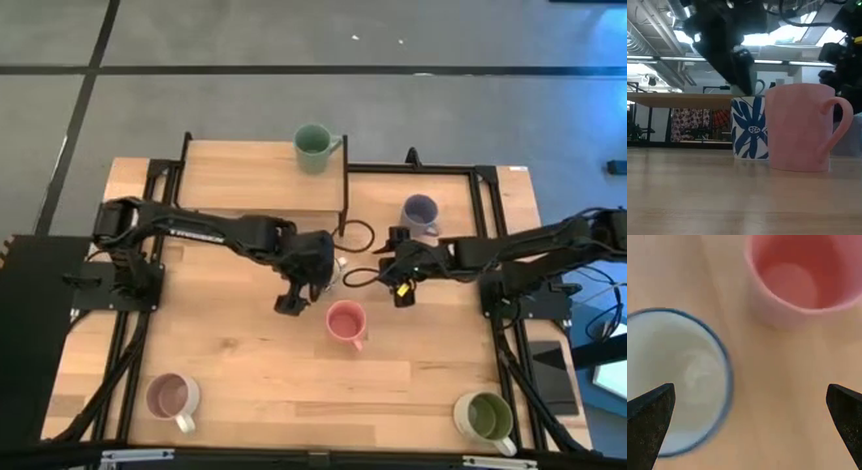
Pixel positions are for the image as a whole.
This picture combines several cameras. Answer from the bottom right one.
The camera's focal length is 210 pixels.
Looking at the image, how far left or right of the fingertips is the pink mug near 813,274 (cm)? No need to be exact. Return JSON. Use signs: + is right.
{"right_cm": 8}

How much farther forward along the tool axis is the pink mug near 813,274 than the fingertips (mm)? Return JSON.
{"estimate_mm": 137}

